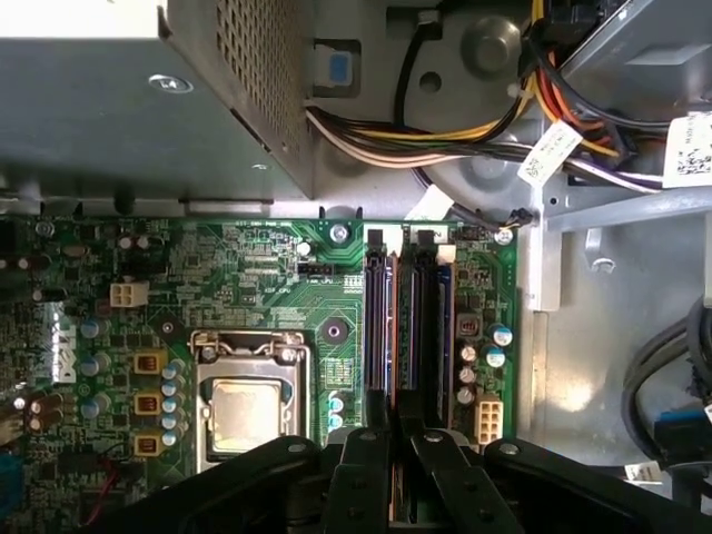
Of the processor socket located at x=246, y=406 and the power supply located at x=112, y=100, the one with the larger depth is the processor socket.
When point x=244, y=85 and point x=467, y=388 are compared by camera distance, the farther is point x=467, y=388.
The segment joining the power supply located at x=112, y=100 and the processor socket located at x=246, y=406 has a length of 14.9 cm.
